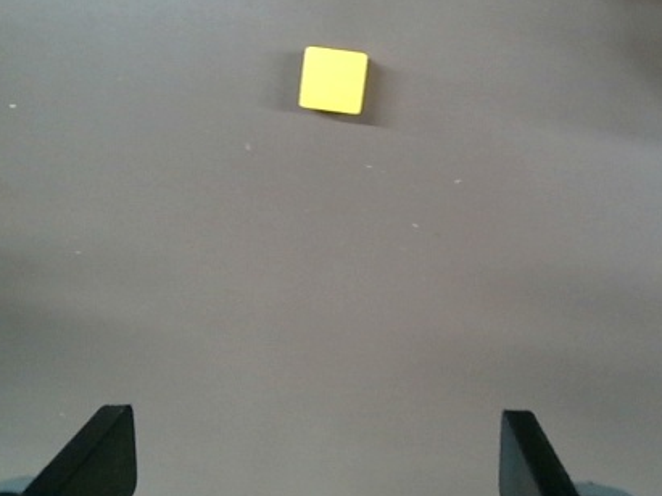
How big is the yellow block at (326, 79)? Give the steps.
Real size ≈ 5.4 cm
Endpoints: (300, 77), (366, 84)
Size in the image = √((366 − 300)² + (84 − 77)²) = 66 px
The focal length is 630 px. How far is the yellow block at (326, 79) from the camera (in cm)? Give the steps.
Depth = focal length × real size ÷ size in the image = 630 × 5.4 ÷ 66 = 51.5 cm
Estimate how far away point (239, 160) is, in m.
0.56
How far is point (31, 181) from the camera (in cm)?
57.6
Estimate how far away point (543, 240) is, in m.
0.56
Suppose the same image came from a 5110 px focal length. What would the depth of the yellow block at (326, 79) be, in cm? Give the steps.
Depth = focal length × real size ÷ size in the image = 5110 × 5.4 ÷ 66 = 418.1 cm
